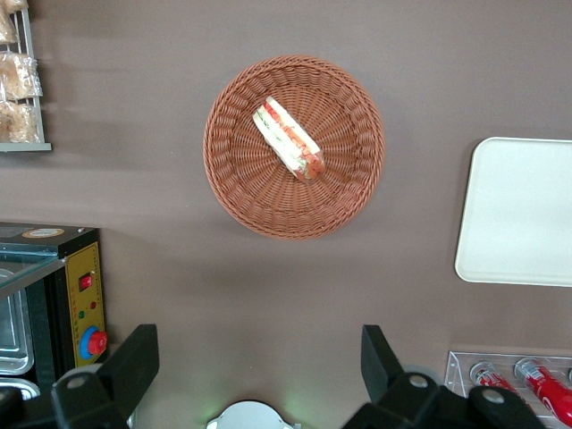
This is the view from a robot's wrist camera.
[request] How much farther off is the round reddish-brown basket at 241,192 than the sandwich at 288,138?
1. 0.013 m
2. 0.026 m
3. 0.050 m
4. 0.099 m
[reply] 4
[request] Which is the closer of the two, the point at 195,394 or the cream tray at 518,211?
1. the cream tray at 518,211
2. the point at 195,394
[reply] 1
[request] I want to know how far the point at 454,214 is from the camera.
1. 0.362 m
2. 0.629 m
[reply] 2
[request] Depth reading at the point at 546,410?
1. 0.685 m
2. 3.299 m
3. 1.504 m
[reply] 1
[request] What distance separates the point at 462,298 from the camera?
1. 0.665 m
2. 0.418 m
[reply] 1
[request] How far is the point at 221,19 from me, looking through this camera?
1. 0.571 m
2. 0.818 m
3. 1.677 m
4. 1.171 m
[reply] 1
[request] How far from the camera would you say the point at 103,24 is?
1. 0.831 m
2. 1.710 m
3. 1.192 m
4. 0.579 m
[reply] 4
[request] Give the depth of the point at 211,143 relative to the camera.
1. 0.564 m
2. 0.290 m
[reply] 1
